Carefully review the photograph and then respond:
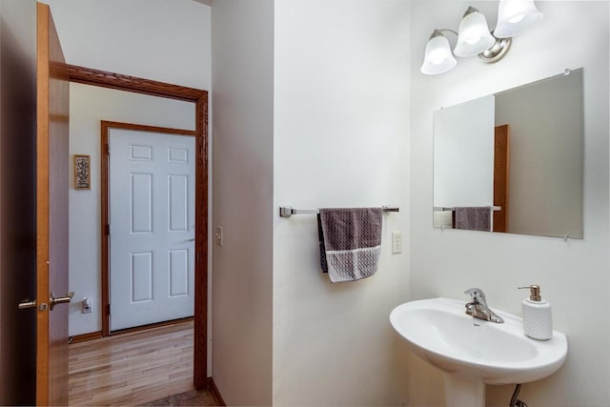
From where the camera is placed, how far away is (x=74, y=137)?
103 inches

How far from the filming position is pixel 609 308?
94cm

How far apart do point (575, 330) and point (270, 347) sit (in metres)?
1.12

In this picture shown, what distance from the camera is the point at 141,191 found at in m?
2.93

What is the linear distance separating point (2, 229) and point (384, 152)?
5.31 feet

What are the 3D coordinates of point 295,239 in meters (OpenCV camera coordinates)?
(-0.04, 0.16, 1.27)

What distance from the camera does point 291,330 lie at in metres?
1.25

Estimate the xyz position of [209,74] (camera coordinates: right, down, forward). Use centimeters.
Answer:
(-67, -90, 204)

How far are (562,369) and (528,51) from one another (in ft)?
3.91

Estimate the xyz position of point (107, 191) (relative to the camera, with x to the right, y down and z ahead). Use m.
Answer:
(-1.86, -0.12, 2.73)

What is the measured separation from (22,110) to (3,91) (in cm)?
25

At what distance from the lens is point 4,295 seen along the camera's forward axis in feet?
3.47

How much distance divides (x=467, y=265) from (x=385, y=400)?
0.85 m

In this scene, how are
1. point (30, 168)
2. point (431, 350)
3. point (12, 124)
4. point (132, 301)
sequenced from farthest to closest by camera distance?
point (132, 301)
point (30, 168)
point (12, 124)
point (431, 350)

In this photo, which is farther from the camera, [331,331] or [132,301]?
[132,301]

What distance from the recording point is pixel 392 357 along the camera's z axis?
1566 millimetres

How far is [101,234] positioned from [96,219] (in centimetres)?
15

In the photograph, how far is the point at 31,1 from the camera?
1.32m

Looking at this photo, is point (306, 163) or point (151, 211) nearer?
point (306, 163)

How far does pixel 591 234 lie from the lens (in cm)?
98

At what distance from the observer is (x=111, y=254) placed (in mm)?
2781

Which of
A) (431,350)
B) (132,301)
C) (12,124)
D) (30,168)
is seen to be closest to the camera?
(431,350)

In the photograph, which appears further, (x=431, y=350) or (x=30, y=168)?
(x=30, y=168)
